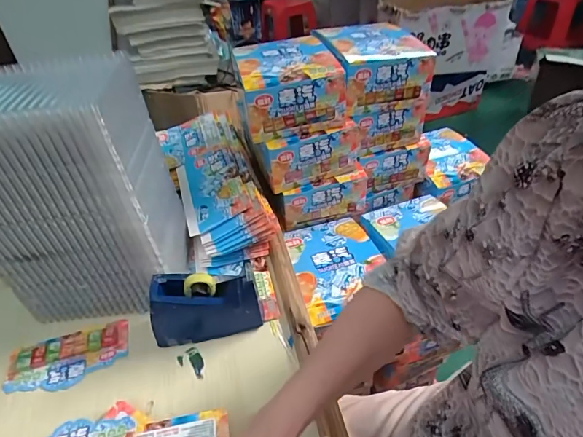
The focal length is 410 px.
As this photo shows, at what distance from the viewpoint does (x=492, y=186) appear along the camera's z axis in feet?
0.951

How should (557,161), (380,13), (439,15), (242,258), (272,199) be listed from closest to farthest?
(557,161) < (242,258) < (272,199) < (439,15) < (380,13)

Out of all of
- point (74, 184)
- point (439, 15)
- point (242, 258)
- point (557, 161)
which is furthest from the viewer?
point (439, 15)

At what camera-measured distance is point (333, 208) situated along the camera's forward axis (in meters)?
0.722

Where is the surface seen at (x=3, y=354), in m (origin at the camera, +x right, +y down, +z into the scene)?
(-0.373, 0.176, 0.524)

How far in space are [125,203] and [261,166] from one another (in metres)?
0.300

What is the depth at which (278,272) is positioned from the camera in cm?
59.8

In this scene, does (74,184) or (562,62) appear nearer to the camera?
(74,184)

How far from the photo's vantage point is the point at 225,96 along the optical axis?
0.972 meters

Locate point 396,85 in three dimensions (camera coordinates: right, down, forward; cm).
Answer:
(17.0, -21.5, 65.6)

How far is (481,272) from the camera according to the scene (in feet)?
0.924

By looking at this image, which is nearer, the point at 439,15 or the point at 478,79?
the point at 439,15

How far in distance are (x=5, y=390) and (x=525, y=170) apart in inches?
23.40

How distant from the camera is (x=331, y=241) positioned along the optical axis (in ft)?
2.213

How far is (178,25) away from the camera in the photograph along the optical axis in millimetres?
1802

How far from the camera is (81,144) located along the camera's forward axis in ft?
1.287

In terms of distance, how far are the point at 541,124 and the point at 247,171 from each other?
480 millimetres

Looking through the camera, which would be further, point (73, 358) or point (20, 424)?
point (73, 358)

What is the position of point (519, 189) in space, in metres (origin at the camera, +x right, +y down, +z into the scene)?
(0.140, -0.018, 0.248)

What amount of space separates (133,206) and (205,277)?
0.124m

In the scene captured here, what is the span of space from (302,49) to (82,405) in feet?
1.913

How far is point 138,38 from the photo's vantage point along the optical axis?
6.101 feet

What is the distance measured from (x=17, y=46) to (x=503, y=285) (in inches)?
113.34
